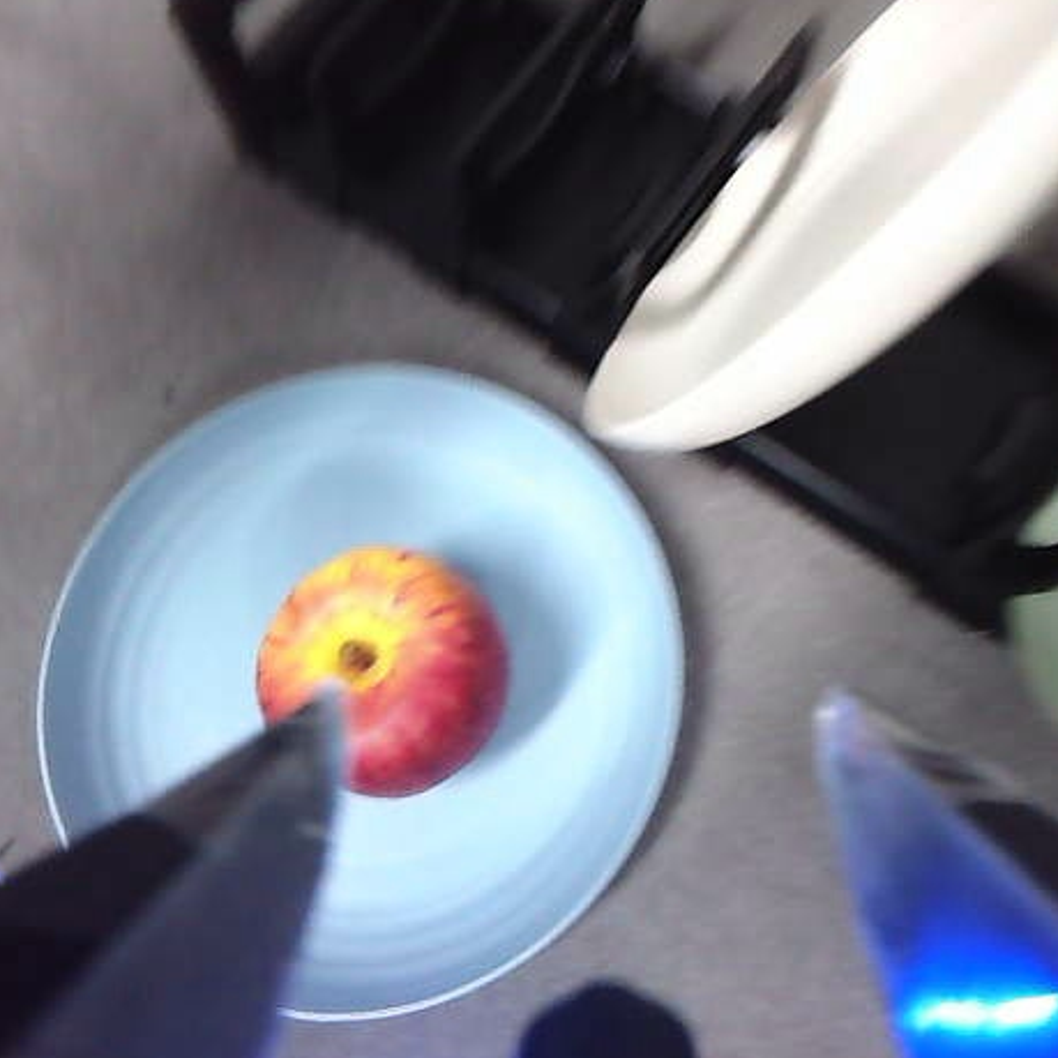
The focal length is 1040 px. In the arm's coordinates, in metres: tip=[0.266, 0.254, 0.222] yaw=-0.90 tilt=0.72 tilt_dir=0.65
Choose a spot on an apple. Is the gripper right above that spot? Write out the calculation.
Apple: pixel (383, 623)
Where the gripper would land: (573, 819)
Offset right in the image ≈ -0.052 m
Offset up in the image ≈ 0.047 m
Image right, in the arm's axes = (cos(yaw), sin(yaw)) = (cos(-0.90), sin(-0.90)) = (0.622, -0.783)
Image up, in the arm's axes = (-sin(yaw), cos(yaw)) = (0.783, 0.622)
Move = offset right · image right + offset up · image up = -0.052 · (0.622, -0.783) + 0.047 · (0.783, 0.622) = (0.004, 0.070) m
New position = tip + move = (0.266, 0.254) + (0.004, 0.070) = (0.270, 0.324) m
Distance to move = √(0.004² + 0.070²) = 0.070 m
Lined up (within 0.02 m)? 0.070 ≥ 0.02, so no
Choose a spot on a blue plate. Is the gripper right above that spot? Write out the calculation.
Blue plate: pixel (457, 879)
Where the gripper would land: (573, 819)
Offset right in the image ≈ -0.036 m
Offset up in the image ≈ -0.018 m
Image right, in the arm's axes = (cos(yaw), sin(yaw)) = (cos(-0.90), sin(-0.90)) = (0.622, -0.783)
Image up, in the arm's axes = (-sin(yaw), cos(yaw)) = (0.783, 0.622)
Move = offset right · image right + offset up · image up = -0.036 · (0.622, -0.783) + (-0.018) · (0.783, 0.622) = (-0.036, 0.017) m
New position = tip + move = (0.266, 0.254) + (-0.036, 0.017) = (0.230, 0.271) m
Distance to move = √((-0.036)² + 0.017²) = 0.040 m
Lined up (within 0.02 m)? 0.040 ≥ 0.02, so no
